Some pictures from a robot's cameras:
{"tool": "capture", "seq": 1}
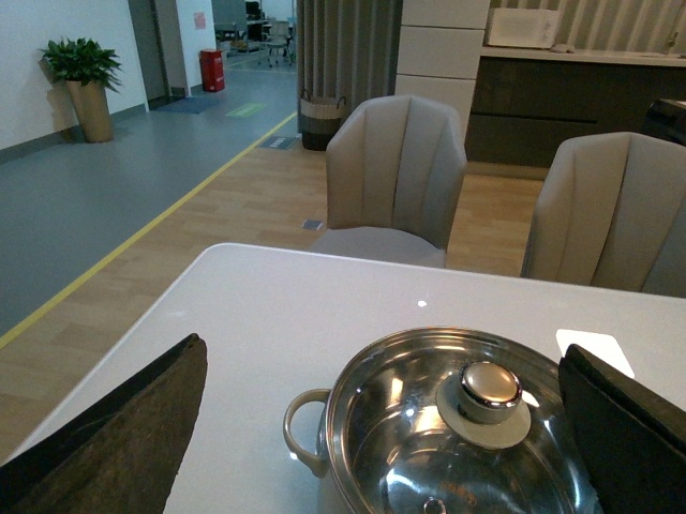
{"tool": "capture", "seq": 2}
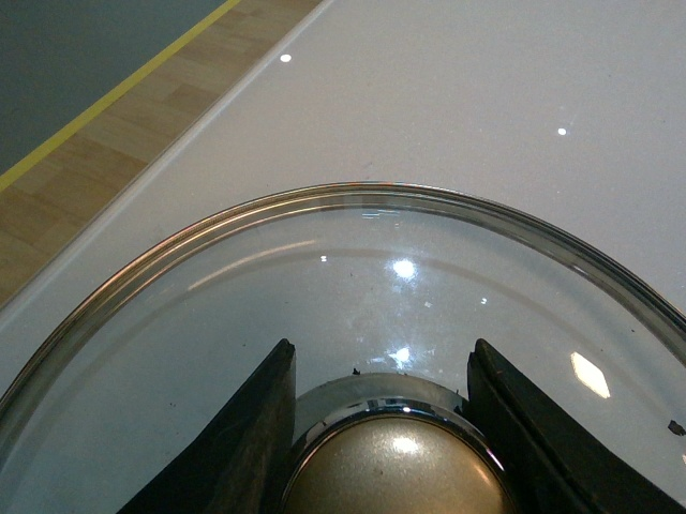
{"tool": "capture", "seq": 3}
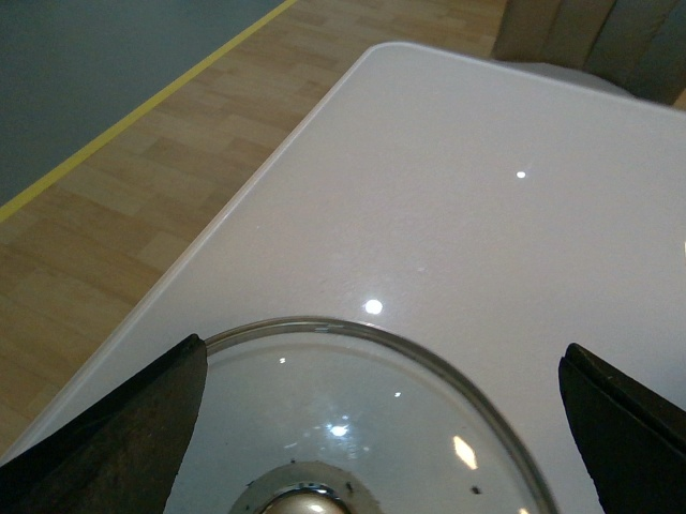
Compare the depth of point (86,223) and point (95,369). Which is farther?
Point (86,223)
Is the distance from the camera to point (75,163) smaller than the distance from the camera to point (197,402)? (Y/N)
N
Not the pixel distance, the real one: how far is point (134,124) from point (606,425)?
About 185.4 cm
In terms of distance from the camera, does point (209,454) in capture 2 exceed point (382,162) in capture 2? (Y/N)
N
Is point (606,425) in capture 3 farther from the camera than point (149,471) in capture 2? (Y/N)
N
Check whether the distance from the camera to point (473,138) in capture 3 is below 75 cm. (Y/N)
Y
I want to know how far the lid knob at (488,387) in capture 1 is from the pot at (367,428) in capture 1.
About 12.9 cm
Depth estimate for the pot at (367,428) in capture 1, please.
About 38.3 cm
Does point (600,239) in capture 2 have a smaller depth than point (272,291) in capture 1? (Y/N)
Y
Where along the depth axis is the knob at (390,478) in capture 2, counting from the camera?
About 7.1 cm
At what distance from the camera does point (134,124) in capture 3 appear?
About 163.2 cm
